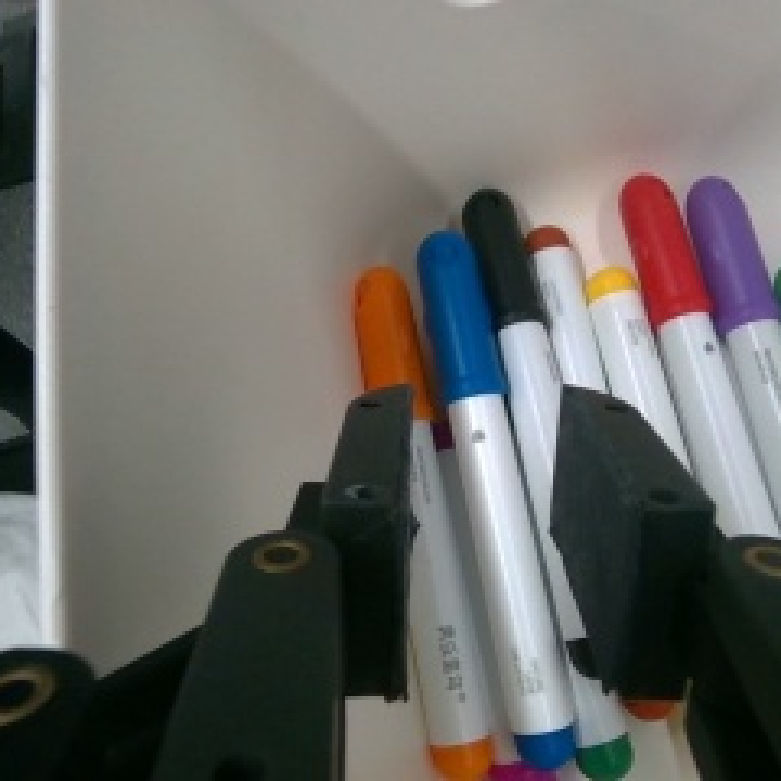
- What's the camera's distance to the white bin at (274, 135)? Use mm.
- About 137 millimeters.
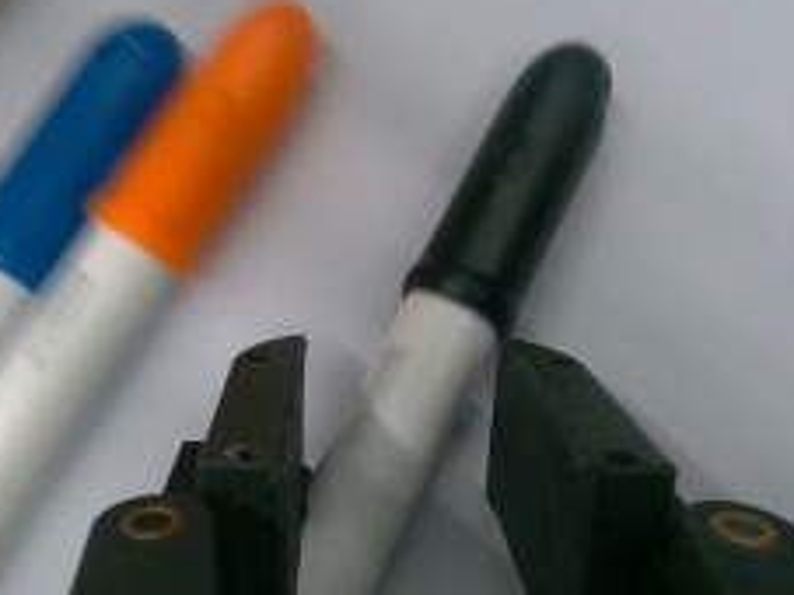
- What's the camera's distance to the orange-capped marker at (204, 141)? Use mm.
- About 114 millimeters.
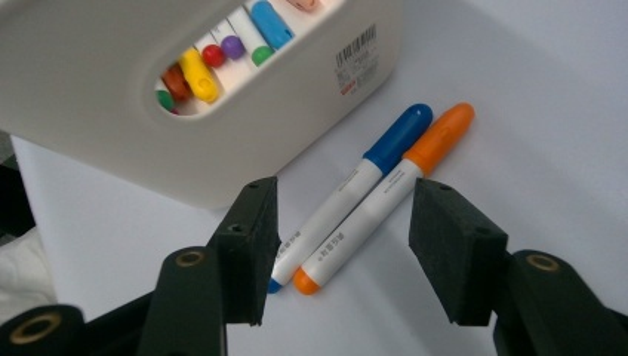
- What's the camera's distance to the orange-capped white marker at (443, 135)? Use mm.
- About 173 millimeters.
